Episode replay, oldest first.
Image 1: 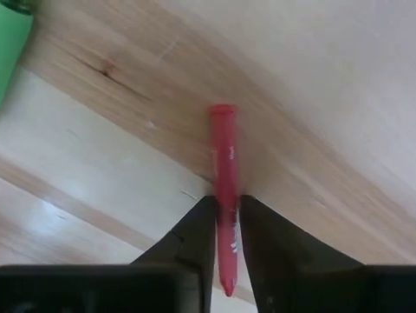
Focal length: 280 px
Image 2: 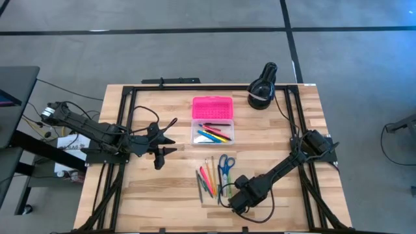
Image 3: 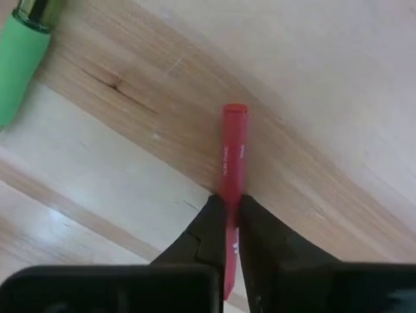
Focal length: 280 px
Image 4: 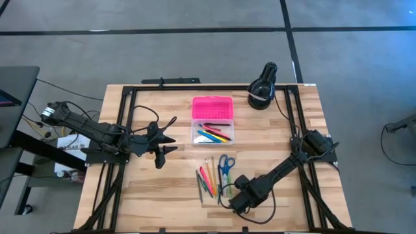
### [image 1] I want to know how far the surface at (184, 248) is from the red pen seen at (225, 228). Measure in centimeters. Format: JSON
{"estimate_cm": 4.7}

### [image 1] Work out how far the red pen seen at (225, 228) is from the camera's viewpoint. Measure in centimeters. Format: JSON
{"estimate_cm": 11.0}

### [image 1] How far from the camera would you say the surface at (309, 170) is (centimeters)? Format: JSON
{"estimate_cm": 10.6}

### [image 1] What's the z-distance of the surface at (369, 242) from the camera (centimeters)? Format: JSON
{"estimate_cm": 12.3}

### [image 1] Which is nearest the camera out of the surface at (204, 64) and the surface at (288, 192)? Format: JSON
{"estimate": "surface at (204, 64)"}

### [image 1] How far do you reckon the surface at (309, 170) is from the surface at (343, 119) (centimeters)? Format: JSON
{"estimate_cm": 2.1}

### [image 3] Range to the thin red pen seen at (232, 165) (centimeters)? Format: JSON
{"estimate_cm": 10.1}

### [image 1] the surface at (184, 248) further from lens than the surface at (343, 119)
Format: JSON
{"estimate": false}

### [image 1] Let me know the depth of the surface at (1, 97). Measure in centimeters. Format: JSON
{"estimate_cm": 8.6}

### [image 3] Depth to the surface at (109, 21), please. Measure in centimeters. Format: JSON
{"estimate_cm": 8.6}

